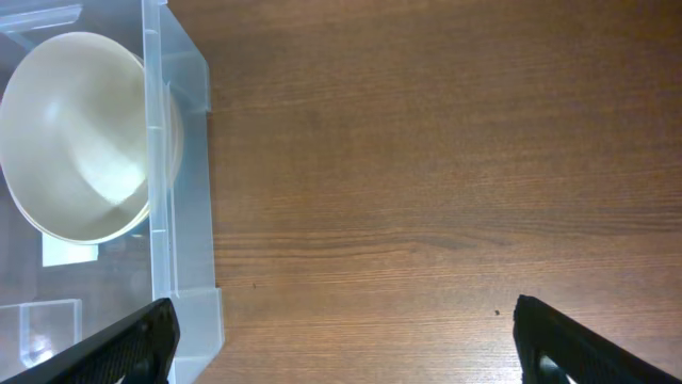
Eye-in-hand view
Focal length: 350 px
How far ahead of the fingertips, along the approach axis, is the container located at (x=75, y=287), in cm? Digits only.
24.4
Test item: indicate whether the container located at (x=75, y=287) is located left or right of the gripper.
left
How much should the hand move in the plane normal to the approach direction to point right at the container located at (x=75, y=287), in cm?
31.0 to the left, 19.8 down
